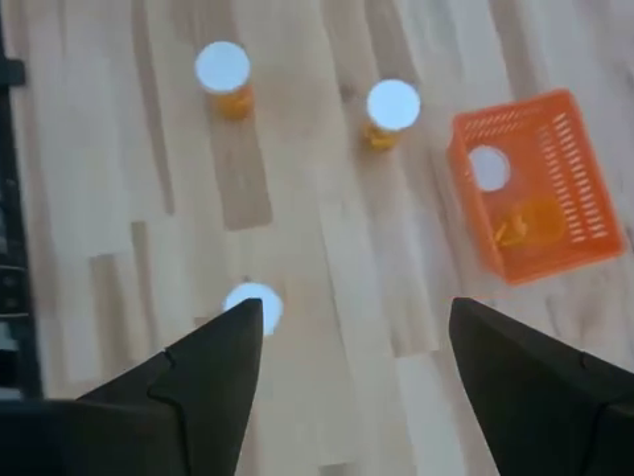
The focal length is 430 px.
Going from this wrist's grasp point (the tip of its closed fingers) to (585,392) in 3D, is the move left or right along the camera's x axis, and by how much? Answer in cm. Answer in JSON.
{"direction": "right", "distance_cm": 2.7}

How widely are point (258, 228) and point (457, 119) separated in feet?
0.670

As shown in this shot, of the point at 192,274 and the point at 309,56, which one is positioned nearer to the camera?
the point at 192,274

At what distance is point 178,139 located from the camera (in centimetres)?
41.9

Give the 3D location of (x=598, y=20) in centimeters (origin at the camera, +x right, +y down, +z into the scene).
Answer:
(29.8, -23.0, 44.9)

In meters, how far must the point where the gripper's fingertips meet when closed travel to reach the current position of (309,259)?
0.298

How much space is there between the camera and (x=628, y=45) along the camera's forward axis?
1.461ft

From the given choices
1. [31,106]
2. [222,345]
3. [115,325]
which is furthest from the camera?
[31,106]

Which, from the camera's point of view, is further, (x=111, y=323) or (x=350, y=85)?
(x=350, y=85)

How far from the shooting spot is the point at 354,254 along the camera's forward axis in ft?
1.338

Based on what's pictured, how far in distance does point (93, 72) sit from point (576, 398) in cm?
48.8

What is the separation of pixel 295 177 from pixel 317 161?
2.7 centimetres

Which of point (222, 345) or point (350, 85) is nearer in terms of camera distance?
point (222, 345)

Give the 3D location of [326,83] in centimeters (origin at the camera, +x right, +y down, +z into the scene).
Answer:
(1.0, -15.5, 43.1)

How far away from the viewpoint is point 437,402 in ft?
1.283

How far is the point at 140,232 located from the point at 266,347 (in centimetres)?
16.1

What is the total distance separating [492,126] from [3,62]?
47.7cm

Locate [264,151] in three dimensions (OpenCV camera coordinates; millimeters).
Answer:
(-51, -85, 420)

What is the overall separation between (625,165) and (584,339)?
180mm

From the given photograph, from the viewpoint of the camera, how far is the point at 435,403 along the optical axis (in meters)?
0.391

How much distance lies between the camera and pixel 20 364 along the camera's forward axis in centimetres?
38.5

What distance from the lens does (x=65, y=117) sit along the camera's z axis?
1.374 feet

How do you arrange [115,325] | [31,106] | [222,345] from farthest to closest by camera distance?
[31,106] → [115,325] → [222,345]

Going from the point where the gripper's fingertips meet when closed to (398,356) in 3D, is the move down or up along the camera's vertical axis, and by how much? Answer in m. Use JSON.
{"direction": "down", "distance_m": 0.090}

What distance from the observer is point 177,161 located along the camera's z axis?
1.364 ft

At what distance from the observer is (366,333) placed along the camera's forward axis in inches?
15.66

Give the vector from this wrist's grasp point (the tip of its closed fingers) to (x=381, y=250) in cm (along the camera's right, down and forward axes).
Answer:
(5.0, -0.7, 30.0)
